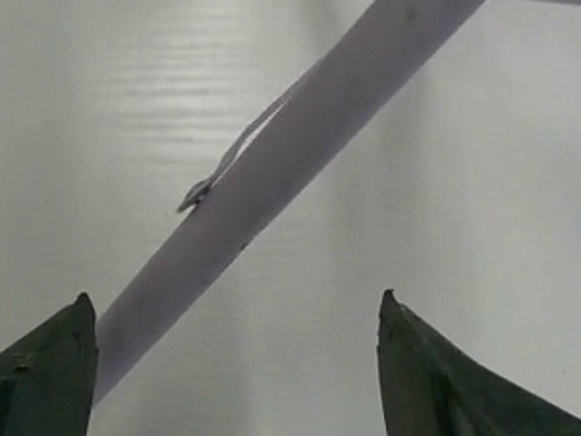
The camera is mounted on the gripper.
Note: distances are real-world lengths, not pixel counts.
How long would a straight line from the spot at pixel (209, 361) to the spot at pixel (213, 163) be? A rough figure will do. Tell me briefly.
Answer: 3 in or so.
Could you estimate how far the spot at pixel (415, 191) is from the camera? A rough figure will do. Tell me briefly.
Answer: About 11 in.
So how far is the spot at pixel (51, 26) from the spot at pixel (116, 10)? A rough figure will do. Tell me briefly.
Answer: approx 1 in
